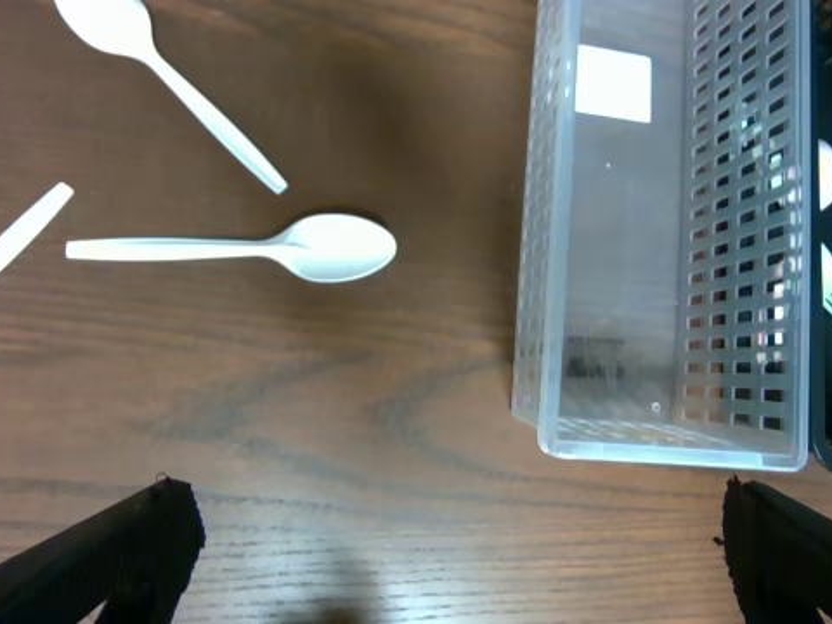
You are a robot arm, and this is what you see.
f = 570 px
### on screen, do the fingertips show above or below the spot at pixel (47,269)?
below

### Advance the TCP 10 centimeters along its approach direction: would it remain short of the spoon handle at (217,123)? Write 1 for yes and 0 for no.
1

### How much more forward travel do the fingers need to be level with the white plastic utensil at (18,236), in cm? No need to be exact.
20 centimeters

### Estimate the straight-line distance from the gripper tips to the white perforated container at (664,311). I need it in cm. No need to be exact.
28 centimeters

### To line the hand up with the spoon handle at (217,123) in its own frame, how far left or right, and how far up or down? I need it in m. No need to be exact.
0.13 meters to the left / 0.03 meters up

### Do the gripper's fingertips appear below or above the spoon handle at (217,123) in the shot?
below

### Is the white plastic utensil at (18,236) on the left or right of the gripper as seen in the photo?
left

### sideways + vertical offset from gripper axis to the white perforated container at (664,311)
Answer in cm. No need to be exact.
13 centimeters to the right / 8 centimeters down

